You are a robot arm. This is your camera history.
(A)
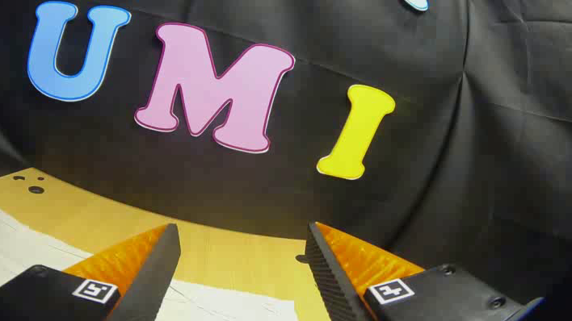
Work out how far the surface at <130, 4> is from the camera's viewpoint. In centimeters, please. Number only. 48.8
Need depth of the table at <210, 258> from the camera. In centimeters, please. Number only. 62.7
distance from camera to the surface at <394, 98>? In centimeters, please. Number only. 80.2
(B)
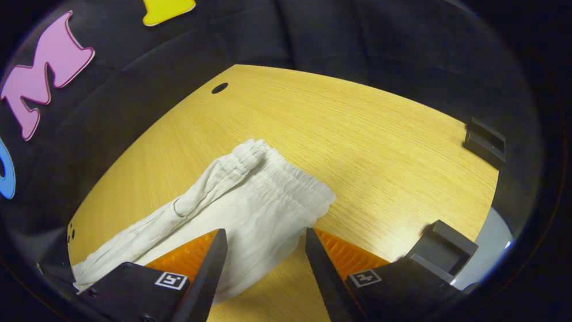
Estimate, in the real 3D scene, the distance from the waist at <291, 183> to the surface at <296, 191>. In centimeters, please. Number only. 1.3
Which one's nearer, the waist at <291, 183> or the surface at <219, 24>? waist at <291, 183>
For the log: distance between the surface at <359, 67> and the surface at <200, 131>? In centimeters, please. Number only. 56.0
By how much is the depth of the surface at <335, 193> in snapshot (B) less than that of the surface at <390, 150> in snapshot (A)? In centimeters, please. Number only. 67.9
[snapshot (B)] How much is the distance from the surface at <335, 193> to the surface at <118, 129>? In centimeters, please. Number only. 61.9
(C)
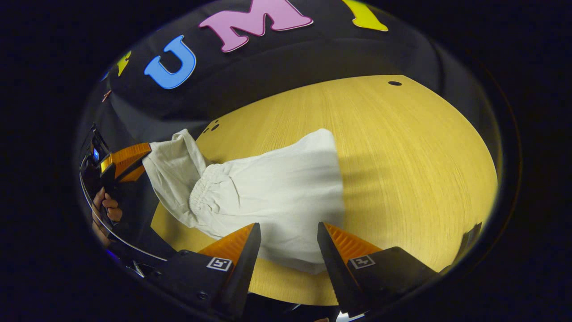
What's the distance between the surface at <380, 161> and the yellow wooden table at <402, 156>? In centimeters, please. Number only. 4.3
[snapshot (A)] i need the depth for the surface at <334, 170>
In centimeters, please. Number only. 83.5
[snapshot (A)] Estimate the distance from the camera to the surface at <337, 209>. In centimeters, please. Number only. 90.5
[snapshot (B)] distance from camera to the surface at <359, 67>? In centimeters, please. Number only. 53.1
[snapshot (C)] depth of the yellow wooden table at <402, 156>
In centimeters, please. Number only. 18.1
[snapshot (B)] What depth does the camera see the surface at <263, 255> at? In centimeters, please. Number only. 16.4
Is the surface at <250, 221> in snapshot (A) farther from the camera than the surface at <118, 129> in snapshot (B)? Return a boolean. true
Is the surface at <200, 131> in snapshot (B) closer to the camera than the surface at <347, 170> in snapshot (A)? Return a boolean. true
